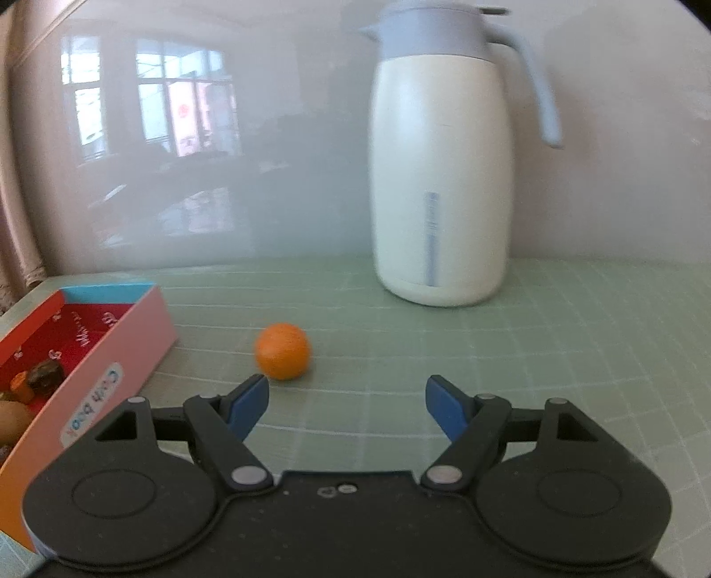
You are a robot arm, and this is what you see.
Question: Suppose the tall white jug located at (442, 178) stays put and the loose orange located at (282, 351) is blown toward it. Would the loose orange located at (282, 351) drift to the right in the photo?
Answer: yes

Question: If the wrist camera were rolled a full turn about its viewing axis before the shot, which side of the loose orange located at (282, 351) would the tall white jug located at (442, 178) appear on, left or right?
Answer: right

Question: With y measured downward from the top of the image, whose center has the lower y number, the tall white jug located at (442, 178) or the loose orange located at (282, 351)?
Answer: the tall white jug

